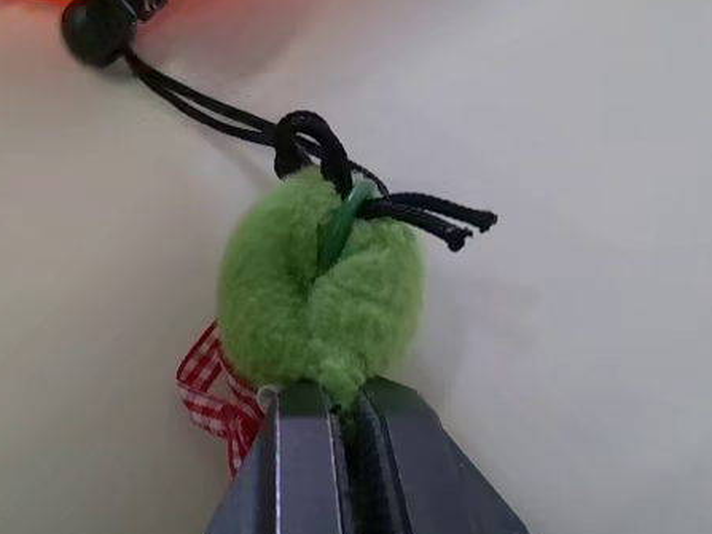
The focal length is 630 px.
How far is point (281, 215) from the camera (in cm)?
10.0
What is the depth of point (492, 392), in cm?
11.2
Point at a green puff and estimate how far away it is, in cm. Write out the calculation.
Location: (333, 329)
Opposite edges: (230, 242), (403, 349)
Size in pixels = √((403 - 230)² + (349 - 242)²) = 203 px
Actual size ≈ 3.3 cm
Depth = focal length × actual size / size in pixels = 630 × 3.3 / 203 = 10.2 cm
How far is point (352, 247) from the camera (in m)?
0.099
